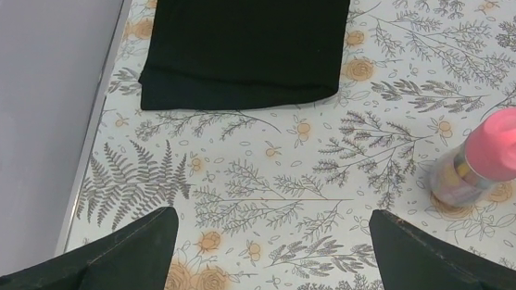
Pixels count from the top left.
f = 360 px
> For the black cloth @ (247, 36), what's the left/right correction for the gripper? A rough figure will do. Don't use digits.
Three centimetres to the left
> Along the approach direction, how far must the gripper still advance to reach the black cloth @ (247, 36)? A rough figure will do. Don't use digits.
Twenty-eight centimetres
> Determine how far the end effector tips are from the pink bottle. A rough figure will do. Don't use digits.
Sixteen centimetres
